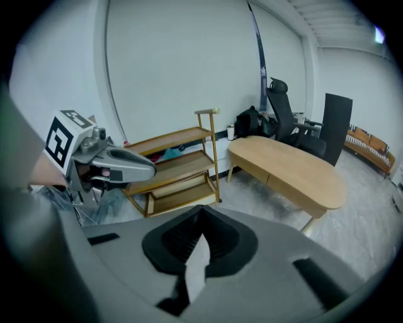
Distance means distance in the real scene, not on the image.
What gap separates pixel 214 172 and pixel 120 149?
0.979 metres

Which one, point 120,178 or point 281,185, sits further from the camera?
point 281,185

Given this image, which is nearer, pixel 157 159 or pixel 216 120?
pixel 157 159

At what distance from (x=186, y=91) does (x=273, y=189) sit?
1087 millimetres

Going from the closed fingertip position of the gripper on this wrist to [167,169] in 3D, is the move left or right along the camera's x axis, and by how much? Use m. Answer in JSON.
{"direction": "left", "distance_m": 0.271}

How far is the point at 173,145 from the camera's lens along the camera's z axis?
0.491 meters

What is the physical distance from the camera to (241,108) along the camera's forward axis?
1.078 meters

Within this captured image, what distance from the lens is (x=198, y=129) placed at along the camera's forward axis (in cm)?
74.3

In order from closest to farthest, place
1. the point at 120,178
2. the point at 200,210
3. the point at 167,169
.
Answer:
the point at 200,210
the point at 120,178
the point at 167,169

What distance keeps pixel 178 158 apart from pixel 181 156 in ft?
0.166

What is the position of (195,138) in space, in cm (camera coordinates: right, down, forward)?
(-4.2, -11.2, 52.3)

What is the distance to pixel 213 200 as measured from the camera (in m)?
0.818

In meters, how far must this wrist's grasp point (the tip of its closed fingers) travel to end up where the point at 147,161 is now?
0.123

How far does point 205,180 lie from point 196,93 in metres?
0.934

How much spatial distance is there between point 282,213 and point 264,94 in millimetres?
1488

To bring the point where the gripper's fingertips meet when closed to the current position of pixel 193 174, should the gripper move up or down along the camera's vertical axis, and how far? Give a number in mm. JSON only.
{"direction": "down", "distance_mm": 45}

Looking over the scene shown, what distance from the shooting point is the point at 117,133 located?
649 millimetres

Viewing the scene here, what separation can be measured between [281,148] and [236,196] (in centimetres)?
62.7

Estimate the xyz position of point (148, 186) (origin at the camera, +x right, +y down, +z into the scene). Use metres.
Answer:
(-0.360, 0.180, 0.557)

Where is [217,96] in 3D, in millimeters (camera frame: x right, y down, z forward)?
(157, -679, 906)

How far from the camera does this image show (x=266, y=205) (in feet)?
2.467

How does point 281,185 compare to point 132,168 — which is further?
point 281,185

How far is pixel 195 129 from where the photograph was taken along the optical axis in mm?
763

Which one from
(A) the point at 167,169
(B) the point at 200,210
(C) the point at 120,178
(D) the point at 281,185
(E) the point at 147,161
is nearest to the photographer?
(B) the point at 200,210

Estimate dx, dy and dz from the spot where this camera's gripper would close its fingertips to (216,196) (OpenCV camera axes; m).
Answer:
(0.132, 0.285, 0.704)

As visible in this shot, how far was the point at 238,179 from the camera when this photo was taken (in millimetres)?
1121

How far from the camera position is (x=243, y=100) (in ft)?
3.398
